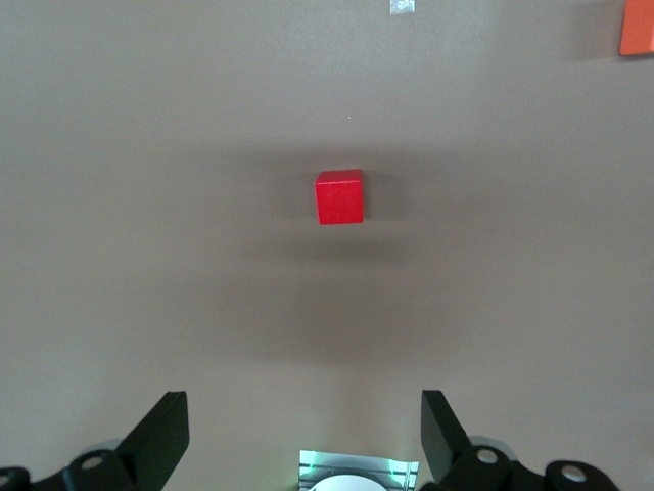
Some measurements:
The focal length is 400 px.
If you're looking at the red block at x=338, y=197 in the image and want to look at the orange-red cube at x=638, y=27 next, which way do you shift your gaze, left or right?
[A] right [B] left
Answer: A
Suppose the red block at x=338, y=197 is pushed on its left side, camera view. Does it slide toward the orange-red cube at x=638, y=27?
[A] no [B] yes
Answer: B
